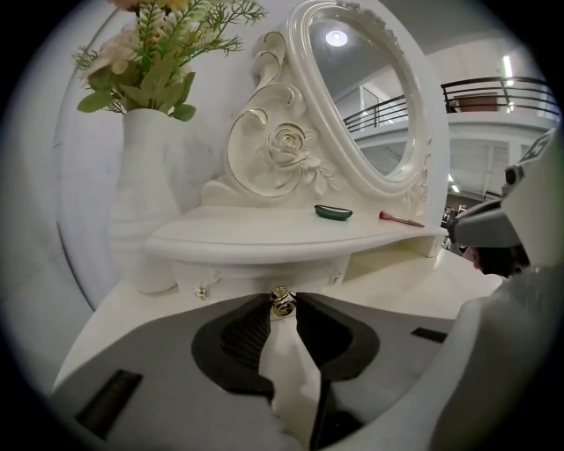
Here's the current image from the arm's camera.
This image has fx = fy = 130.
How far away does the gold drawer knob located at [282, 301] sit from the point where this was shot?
0.099 m.
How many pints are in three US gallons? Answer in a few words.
24 pints
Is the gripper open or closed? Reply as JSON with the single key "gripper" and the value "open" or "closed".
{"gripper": "open"}
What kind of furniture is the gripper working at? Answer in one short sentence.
It is at an ornate white dressing table.
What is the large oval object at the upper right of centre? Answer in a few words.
A mirror in a white frame
